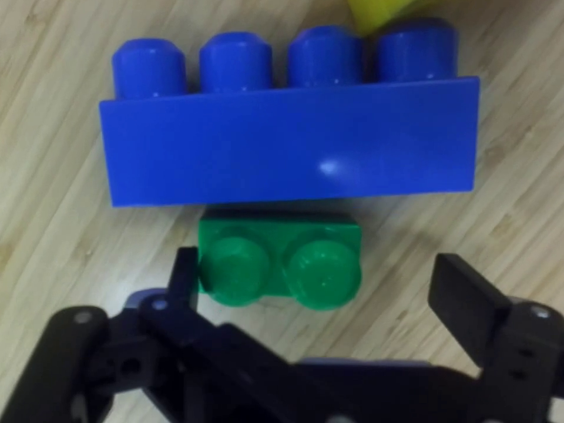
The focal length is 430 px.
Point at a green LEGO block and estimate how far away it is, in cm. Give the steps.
Position in the image: (285, 256)
Edge pixels: (200, 261), (359, 263)
Apparent size = √((359 − 200)² + (263 − 261)²) = 159 px
Physical size ≈ 5.5 cm
Depth = focal length × physical size / apparent size = 430 × 5.5 / 159 = 14.9 cm
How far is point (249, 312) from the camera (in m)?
0.189
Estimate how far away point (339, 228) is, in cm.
15.9
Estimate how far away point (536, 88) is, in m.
0.165
